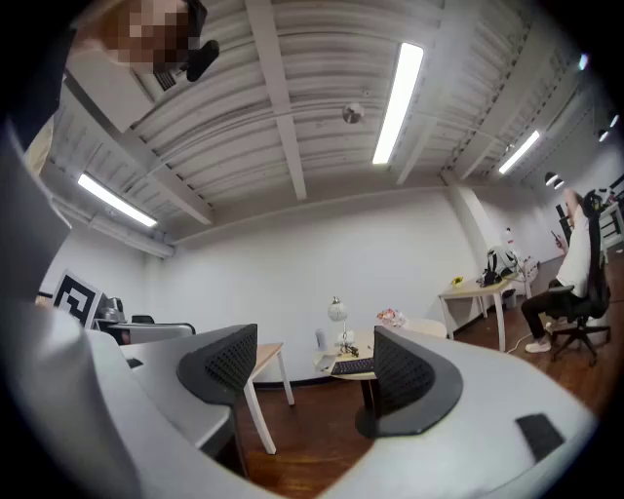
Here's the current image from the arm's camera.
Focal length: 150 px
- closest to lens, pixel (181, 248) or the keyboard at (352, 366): keyboard at (352, 366)
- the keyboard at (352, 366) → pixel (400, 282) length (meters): 1.5
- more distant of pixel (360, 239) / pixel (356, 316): pixel (360, 239)
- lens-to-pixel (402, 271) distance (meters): 1.8
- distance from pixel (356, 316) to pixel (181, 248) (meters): 3.2
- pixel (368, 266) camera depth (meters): 1.9
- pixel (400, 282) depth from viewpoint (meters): 1.8
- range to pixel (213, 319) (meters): 1.8
